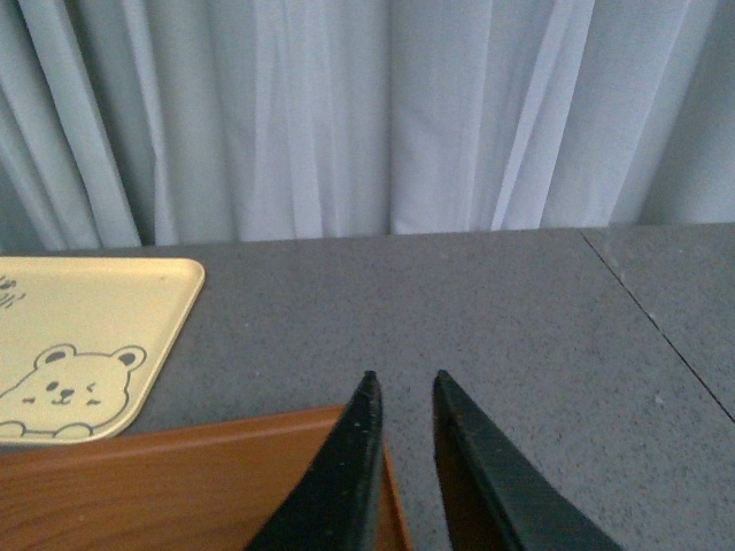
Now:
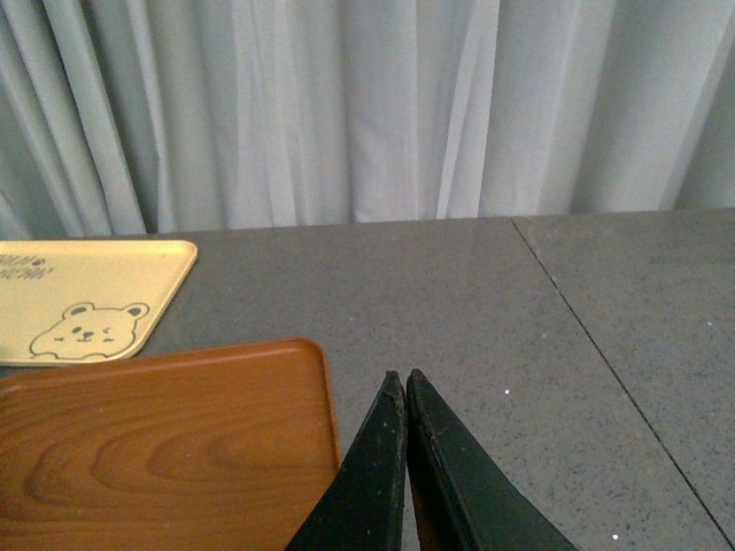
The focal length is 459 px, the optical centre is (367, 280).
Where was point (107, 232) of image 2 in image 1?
[93, 243]
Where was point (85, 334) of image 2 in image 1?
[63, 393]
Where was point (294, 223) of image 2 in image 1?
[320, 234]
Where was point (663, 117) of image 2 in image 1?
out of view
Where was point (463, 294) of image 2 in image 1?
[542, 335]
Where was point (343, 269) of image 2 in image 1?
[387, 298]
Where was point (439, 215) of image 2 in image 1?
[494, 225]
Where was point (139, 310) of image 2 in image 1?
[133, 357]
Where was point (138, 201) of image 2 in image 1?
[131, 208]
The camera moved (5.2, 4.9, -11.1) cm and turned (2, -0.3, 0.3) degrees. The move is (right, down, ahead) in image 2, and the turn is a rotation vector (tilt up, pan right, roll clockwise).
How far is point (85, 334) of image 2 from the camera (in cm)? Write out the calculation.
Match in image 1: (63, 393)
Lens distortion: small
Without the rotation = (63, 393) rotated by (-2, 0.3, -0.3) degrees = (64, 411)
Parallax in y = 411 - 334 = 77 px
Pixels from centre = 411 - 280 = 131 px
Depth = (focal length * move down - pixels from centre * move ahead) / parallax = (459 * 4.9 - 131 * (-11.1)) / 77 = (2249.1 - (-1454.1)) / 77 = 3703.2 / 77 = 48.1 cm
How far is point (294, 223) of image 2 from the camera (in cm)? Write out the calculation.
Match in image 1: (320, 234)
Lens distortion: small
Without the rotation = (320, 234) rotated by (-2, 0.3, -0.3) degrees = (322, 250)
Parallax in x = 322 - 294 = 28 px
Pixels from centre = 322 - 367 = -45 px
Depth = (focal length * move right - pixels from centre * move ahead) / parallax = (459 * 5.2 - (-45) * (-11.1)) / 28 = (2386.8 - 499.5) / 28 = 1887.3 / 28 = 67.4 cm
